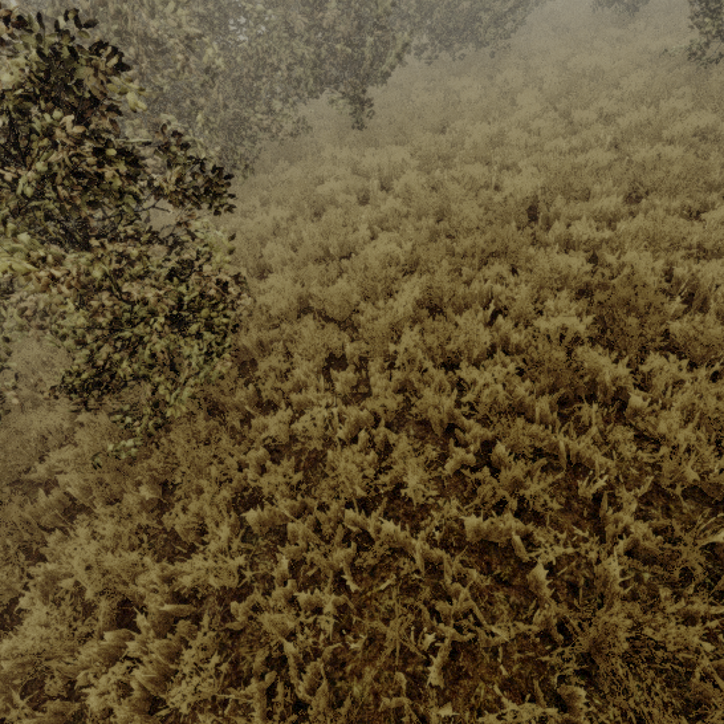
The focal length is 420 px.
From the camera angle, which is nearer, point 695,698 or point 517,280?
point 695,698

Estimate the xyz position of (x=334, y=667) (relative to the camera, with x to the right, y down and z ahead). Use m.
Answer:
(-0.21, 2.25, 3.15)

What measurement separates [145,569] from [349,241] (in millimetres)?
5421

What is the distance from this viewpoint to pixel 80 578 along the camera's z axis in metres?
3.35

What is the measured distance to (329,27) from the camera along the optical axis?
31.9ft

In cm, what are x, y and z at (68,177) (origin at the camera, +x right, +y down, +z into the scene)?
(-165, -104, 228)

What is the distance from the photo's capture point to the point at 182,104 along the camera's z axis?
842 cm

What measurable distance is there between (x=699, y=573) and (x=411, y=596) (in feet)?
6.39

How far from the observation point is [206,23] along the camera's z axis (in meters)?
7.74

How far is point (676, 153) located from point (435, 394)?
5.67m

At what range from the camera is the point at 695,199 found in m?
6.55

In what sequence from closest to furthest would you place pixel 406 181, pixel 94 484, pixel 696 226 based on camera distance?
pixel 94 484 < pixel 696 226 < pixel 406 181

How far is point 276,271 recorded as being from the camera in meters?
7.11

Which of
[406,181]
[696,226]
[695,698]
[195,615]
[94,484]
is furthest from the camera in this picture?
[406,181]

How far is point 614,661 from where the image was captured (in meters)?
2.69

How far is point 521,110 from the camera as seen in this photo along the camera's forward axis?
356 inches

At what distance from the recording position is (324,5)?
9356mm

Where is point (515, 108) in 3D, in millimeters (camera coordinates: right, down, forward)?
(3542, -5933, 10015)

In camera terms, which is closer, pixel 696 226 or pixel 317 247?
pixel 696 226

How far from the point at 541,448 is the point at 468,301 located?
2.20 meters

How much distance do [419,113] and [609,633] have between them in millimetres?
12148

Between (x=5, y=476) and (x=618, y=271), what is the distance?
783cm

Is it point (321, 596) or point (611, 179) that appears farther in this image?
point (611, 179)
